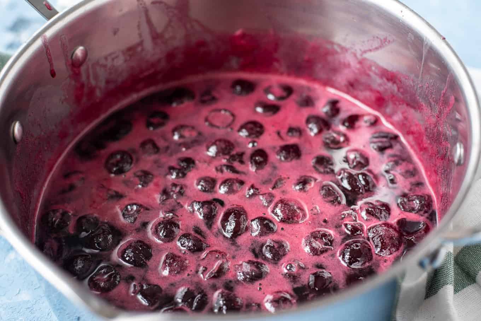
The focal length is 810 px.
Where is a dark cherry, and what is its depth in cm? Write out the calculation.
Position in the image: (415, 204)
Edge pixels: (397, 203), (432, 204)
Size in the image = √((432 − 397)² + (204 − 203)²) = 35 px
Physical size ≈ 1.6 cm
Distance = focal length × physical size ÷ size in the image = 810 × 1.6 ÷ 35 = 37.0 cm
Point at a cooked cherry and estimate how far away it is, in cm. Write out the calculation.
Position in the image: (289, 211)
Edge pixels: (272, 208), (307, 215)
Size in the image = √((307 − 272)² + (215 − 208)²) = 36 px
Physical size ≈ 1.6 cm
Distance = focal length × physical size ÷ size in the image = 810 × 1.6 ÷ 36 = 36.0 cm
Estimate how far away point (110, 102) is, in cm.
42.9
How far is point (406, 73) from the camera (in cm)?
40.0
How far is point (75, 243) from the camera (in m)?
0.362
